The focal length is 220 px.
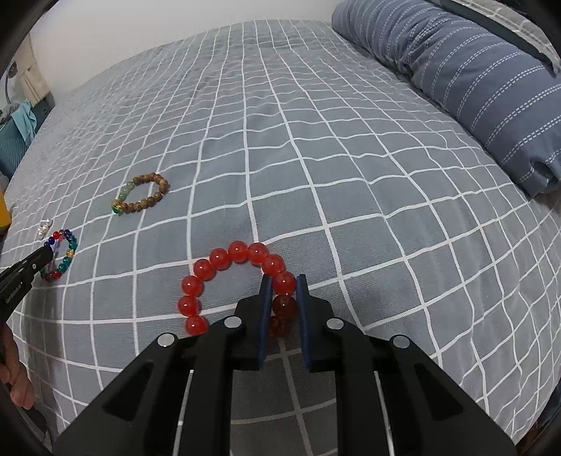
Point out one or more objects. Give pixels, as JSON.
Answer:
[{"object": "red bead bracelet", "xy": [224, 260]}]

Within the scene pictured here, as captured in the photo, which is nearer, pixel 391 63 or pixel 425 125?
pixel 425 125

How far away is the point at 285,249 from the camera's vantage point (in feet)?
0.456

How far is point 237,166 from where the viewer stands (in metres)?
0.185

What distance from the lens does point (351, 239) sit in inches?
5.57

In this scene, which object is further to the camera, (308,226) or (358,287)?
(308,226)

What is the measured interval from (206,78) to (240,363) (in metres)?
0.505

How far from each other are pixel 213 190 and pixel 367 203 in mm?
123

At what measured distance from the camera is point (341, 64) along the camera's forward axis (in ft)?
1.303

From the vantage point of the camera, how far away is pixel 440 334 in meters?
0.105

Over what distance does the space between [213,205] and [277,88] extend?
26.3 centimetres

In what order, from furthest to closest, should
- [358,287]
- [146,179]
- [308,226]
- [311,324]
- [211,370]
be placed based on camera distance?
1. [146,179]
2. [308,226]
3. [358,287]
4. [311,324]
5. [211,370]

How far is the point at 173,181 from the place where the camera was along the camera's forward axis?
179 millimetres

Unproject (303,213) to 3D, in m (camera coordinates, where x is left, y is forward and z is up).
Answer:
(-0.012, 0.152, 0.010)

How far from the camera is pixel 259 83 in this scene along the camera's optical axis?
1.062 feet

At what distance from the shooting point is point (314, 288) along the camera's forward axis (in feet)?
0.417

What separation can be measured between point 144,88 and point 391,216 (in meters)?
0.610

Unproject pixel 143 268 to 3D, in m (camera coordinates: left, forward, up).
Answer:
(0.105, 0.131, -0.029)
